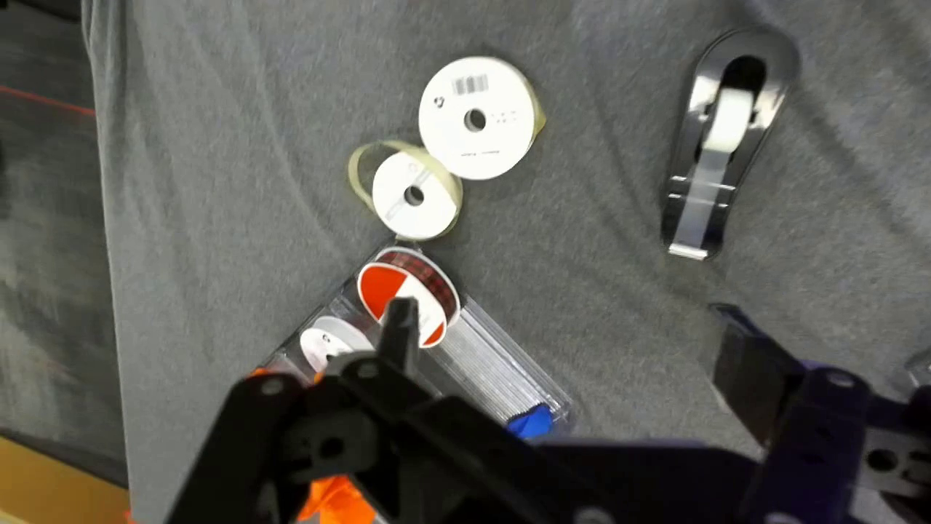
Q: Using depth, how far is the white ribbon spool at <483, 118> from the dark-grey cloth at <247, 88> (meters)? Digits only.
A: 0.24
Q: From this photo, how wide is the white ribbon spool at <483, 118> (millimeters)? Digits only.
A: 102
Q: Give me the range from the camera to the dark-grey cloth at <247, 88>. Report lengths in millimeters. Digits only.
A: 525
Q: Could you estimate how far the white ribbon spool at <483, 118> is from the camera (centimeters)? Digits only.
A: 47
